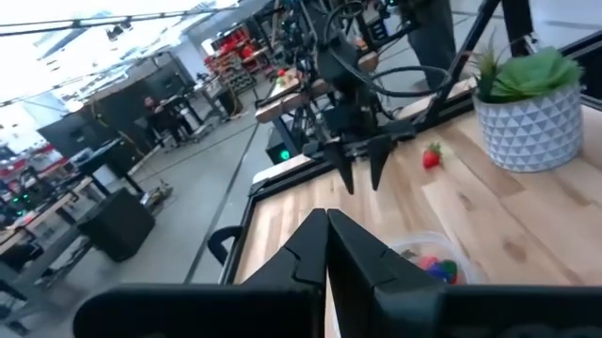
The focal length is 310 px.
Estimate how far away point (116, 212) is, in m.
3.55
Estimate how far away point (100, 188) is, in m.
4.00
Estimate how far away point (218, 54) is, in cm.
542.6
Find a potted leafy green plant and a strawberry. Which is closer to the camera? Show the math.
Potted leafy green plant: at (528, 104), depth ≈ 43.6 cm
Strawberry: at (431, 155), depth ≈ 63.0 cm
Compare the depths: 43.6 < 63.0
Closer: potted leafy green plant
